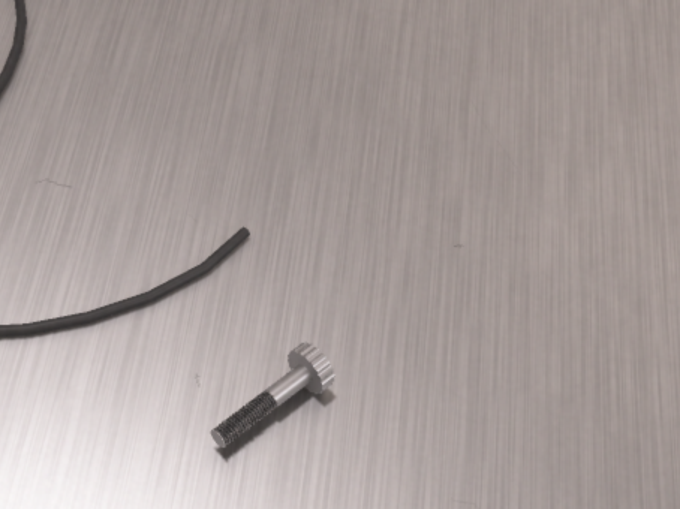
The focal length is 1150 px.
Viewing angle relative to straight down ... 37°
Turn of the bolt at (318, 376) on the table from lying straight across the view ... 44°
